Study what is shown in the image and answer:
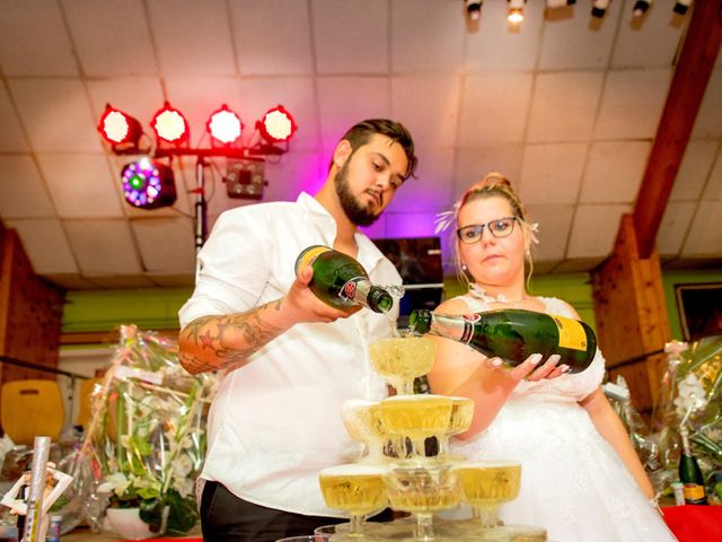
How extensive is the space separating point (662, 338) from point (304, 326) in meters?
4.47

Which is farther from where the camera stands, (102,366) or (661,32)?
(102,366)

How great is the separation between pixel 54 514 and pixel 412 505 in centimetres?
230

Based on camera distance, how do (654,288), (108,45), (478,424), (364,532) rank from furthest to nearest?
(654,288), (108,45), (478,424), (364,532)

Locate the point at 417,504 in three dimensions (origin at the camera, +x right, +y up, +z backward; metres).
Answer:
(0.07, -0.29, -0.79)

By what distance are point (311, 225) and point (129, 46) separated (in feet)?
11.1

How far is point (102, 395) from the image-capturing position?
277cm

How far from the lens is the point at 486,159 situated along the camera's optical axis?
16.6 feet

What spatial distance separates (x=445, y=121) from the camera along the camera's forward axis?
4812 mm

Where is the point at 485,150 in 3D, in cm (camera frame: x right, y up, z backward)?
(97, 94, -500)

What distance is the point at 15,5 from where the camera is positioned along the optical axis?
4203mm

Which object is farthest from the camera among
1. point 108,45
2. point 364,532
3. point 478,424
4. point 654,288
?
point 654,288

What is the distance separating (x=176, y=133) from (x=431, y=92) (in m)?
1.84

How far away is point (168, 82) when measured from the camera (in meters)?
4.57

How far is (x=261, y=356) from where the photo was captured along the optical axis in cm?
150

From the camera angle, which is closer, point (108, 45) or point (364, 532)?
point (364, 532)

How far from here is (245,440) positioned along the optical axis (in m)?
1.43

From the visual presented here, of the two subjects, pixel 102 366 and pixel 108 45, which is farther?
pixel 102 366

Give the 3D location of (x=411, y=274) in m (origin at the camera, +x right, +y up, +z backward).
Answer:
(0.37, -0.03, -4.73)

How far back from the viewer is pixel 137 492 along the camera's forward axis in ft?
8.30

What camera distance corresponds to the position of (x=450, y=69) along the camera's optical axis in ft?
15.0

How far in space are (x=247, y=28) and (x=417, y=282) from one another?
214 centimetres

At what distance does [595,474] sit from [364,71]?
3.70m
